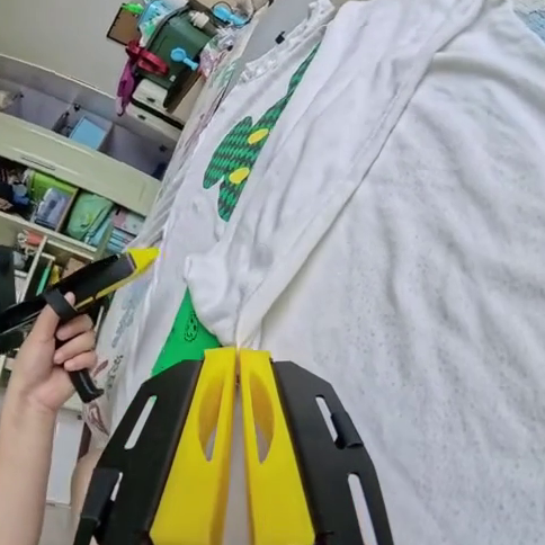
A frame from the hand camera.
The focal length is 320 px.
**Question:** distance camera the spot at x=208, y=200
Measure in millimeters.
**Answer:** 539 millimeters

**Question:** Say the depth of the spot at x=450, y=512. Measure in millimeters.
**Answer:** 102 millimeters

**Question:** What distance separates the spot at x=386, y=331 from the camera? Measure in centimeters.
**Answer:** 18.0 centimeters

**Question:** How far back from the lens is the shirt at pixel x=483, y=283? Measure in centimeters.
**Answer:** 14.7 centimeters

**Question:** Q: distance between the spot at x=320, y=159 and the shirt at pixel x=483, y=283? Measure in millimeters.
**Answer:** 203 millimeters

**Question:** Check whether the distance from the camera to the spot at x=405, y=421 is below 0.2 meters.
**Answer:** yes

